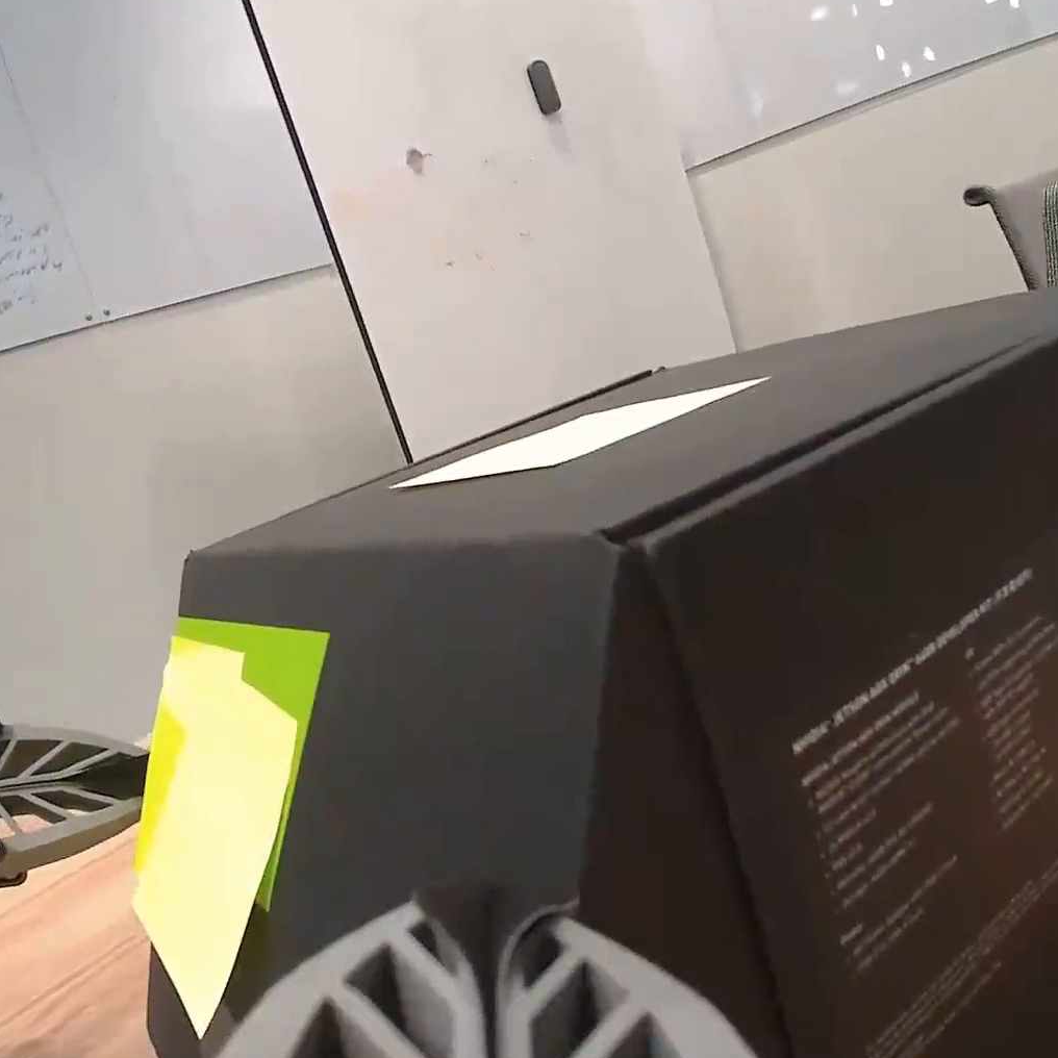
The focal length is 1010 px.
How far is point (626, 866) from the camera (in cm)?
13.0
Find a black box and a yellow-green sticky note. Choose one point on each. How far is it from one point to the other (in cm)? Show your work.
Black box: at (862, 679), depth ≈ 15.4 cm
Yellow-green sticky note: at (232, 764), depth ≈ 21.2 cm
Offset in the image plane ≈ 11.4 cm
Depth offset = 21.2 − 15.4 = 5.8 cm
Straight-line distance = √(offset in the image plane² + depth offset²) = √(11.4² + 5.8²) = 12.8 cm
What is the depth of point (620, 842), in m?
0.129
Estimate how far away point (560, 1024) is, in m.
0.098
